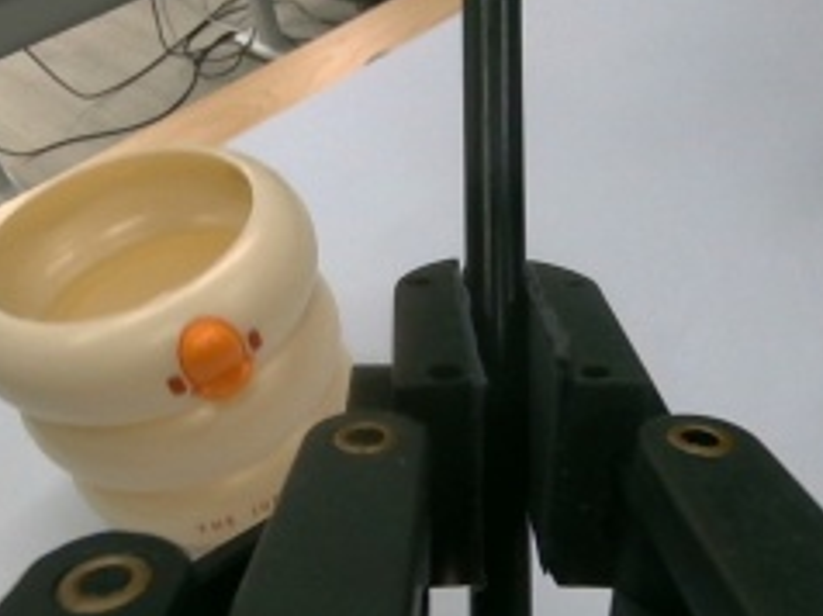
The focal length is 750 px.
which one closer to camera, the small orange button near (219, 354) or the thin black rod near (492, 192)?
The thin black rod.

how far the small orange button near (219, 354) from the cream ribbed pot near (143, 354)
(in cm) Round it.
Approximately 2 cm.

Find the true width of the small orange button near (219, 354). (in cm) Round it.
Approximately 2 cm.

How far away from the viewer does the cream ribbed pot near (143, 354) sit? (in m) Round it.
Approximately 0.18 m.

